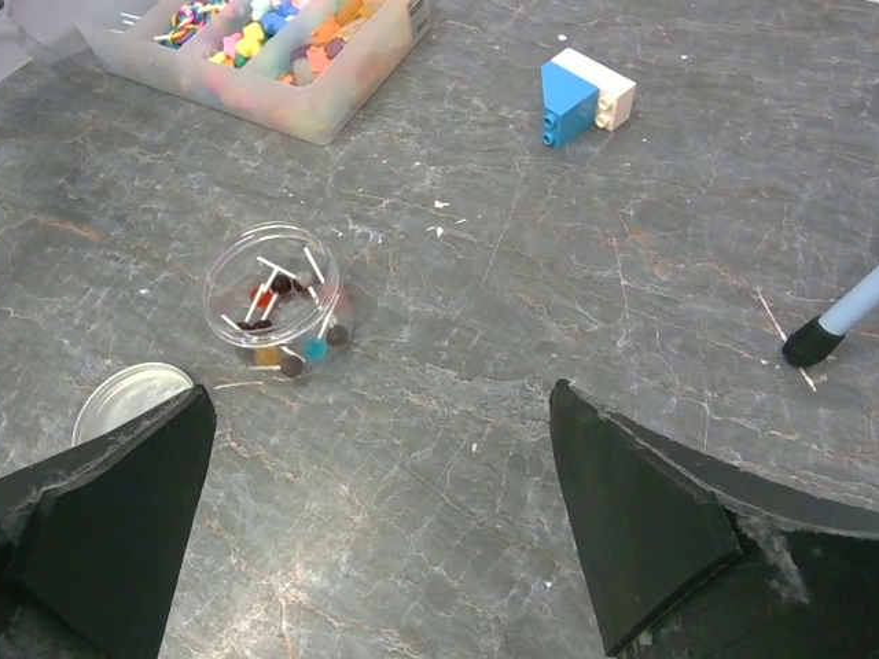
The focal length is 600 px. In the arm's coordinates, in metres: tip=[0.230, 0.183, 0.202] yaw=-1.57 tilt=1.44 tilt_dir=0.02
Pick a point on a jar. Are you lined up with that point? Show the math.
Jar: at (278, 308)
Going straight down, the gripper lands at: (442, 552)
Offset right in the picture ~ -0.105 m
Offset up in the picture ~ 0.163 m
Picture right, in the arm's axes = (cos(yaw), sin(yaw)) = (cos(-1.57), sin(-1.57)) = (0.001, -1.000)
Picture up, in the arm's axes = (-sin(yaw), cos(yaw)) = (1.000, 0.001)
Move = offset right * picture right + offset up * picture up = -0.105 * (0.001, -1.000) + 0.163 * (1.000, 0.001) = (0.163, 0.105) m
New position = tip + move = (0.230, 0.183) + (0.163, 0.105) = (0.393, 0.288) m
Distance to move = sqrt(0.163**2 + 0.105**2) = 0.194 m
Lined up (within 0.02 m)? 0.194 >= 0.02, so no
